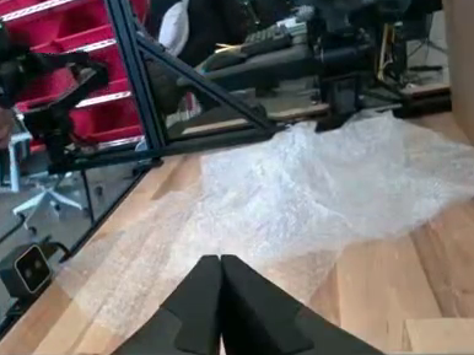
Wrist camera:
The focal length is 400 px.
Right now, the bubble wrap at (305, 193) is forty-one centimetres from the gripper tips.
